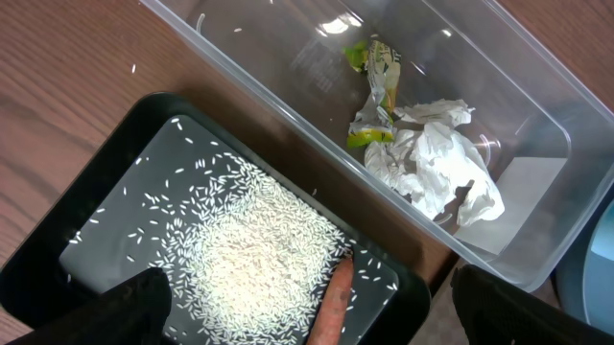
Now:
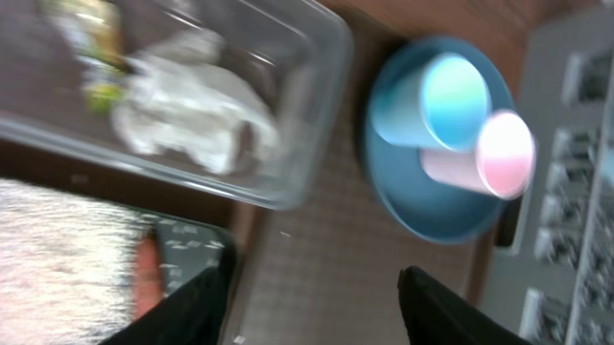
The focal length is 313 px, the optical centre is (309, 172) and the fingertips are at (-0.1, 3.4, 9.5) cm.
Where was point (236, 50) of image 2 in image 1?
[474, 123]
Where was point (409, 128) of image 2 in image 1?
out of view
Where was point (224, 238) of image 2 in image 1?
[402, 283]
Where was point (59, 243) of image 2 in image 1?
[288, 241]
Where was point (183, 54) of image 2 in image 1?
[447, 120]
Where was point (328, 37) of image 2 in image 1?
[603, 146]
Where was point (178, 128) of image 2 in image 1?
[419, 180]
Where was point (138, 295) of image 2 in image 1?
[324, 306]
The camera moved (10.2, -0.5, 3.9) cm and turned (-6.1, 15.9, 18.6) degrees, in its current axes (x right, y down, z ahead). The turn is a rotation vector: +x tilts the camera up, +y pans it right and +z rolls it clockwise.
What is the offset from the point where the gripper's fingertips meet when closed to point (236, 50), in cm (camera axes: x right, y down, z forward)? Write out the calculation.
Match in image 1: (474, 123)
Lens distortion: small
Without the rotation = (474, 123) rotated by (6.1, -15.9, -18.6) degrees = (352, 61)
Parallax in x = 352 - 236 = 116 px
Pixels from centre = 352 - 309 = 43 px
Depth = (focal length × move right - pixels from centre × move ahead) / parallax = (313 × 10.2 - 43 × 3.9) / 116 = (3192.6 - 167.7) / 116 = 3024.9 / 116 = 26.1 cm
Right of the camera ≈ -6.1 cm
Down from the camera ≈ -10.3 cm
From the fingertips = (right, down, depth) - fingertips = (-6.1, -10.3, 26.1) - (-0.1, 3.4, 9.5) = (-6.0, -13.7, 16.6) cm
Between the fingers? no
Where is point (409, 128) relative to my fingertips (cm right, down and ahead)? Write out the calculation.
Match in image 1: out of view, so can't triangulate
Depth ≈ 26.8 cm
Right of the camera = (x - centre x) × depth / focal length = (409 - 309) × 26.8 / 313 = 8.6 cm
Down from the camera = (y - centre y) × depth / focal length = (128 - 172) × 26.8 / 313 = -3.8 cm
From the fingertips = (right, down, depth) - fingertips = (8.6, -3.8, 26.8) - (-0.1, 3.4, 9.5) = (8.7, -7.2, 17.3) cm
Between the fingers? no
